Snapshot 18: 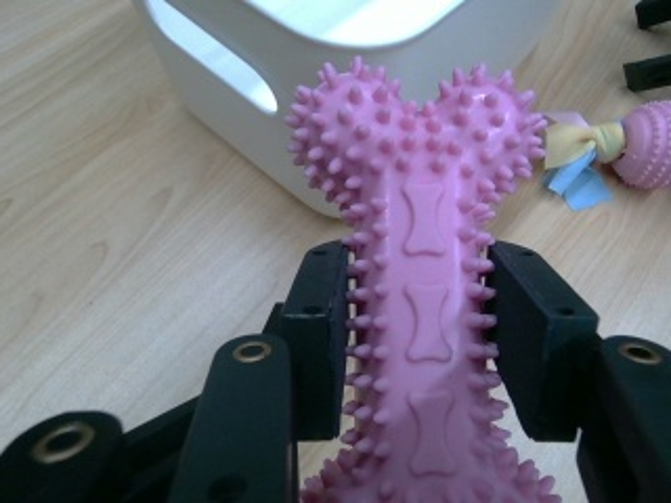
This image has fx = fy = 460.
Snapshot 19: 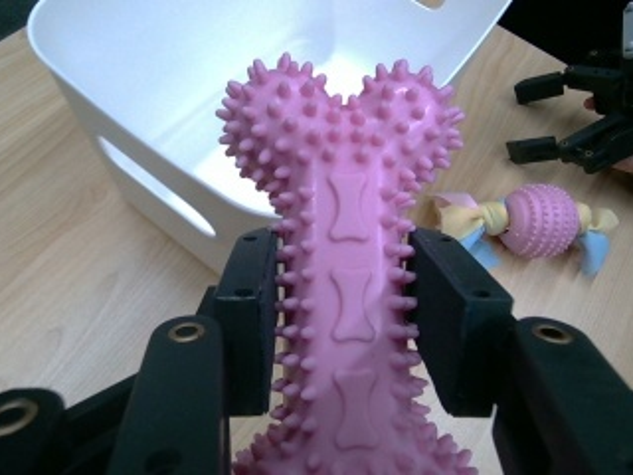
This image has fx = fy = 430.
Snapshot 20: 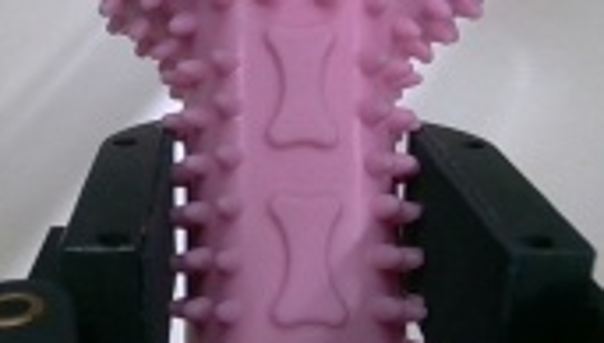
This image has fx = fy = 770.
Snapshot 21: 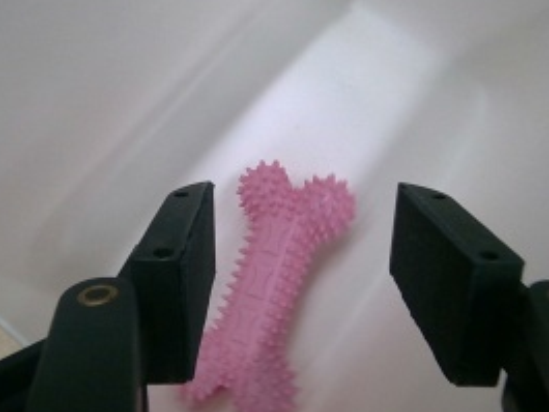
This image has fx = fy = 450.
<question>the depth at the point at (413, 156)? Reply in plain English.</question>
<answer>I'd say 0.252m.</answer>
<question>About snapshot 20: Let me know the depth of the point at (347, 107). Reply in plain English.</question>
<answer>0.097m, roughly.</answer>
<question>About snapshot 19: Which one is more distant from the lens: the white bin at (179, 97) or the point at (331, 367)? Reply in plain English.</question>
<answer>I'd go with the white bin at (179, 97).</answer>
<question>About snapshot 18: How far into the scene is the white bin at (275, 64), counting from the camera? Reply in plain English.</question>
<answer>It's 0.174m away.</answer>
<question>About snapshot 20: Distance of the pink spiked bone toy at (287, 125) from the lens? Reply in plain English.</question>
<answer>Estimated at 0.094m.</answer>
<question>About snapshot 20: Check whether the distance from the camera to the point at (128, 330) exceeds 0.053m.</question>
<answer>Yep</answer>
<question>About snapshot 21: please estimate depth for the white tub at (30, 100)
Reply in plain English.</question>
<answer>Around 0.171m.</answer>
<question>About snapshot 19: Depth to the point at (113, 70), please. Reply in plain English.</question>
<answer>Depth: 0.267m.</answer>
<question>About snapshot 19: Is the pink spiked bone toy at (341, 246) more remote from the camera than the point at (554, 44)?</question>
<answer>Nope</answer>
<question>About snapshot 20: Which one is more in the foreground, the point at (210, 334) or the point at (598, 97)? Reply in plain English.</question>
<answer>Should be the point at (210, 334).</answer>
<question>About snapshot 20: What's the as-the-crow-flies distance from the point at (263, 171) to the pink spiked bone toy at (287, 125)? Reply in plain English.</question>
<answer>~0.007m</answer>
